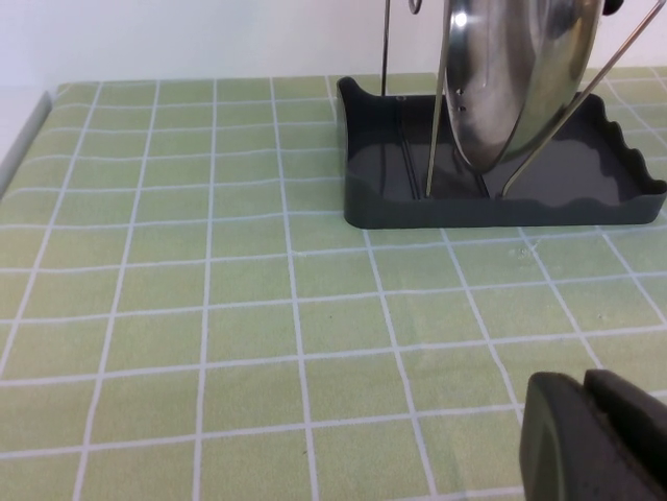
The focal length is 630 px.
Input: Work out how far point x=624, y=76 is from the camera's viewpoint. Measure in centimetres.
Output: 61.3 centimetres
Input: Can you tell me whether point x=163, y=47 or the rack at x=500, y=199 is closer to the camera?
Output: the rack at x=500, y=199
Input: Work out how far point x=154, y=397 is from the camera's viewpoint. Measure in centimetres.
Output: 31.8 centimetres
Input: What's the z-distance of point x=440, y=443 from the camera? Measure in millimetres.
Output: 296 millimetres
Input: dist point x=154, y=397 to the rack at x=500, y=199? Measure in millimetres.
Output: 245 millimetres
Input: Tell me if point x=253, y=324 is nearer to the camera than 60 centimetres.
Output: yep
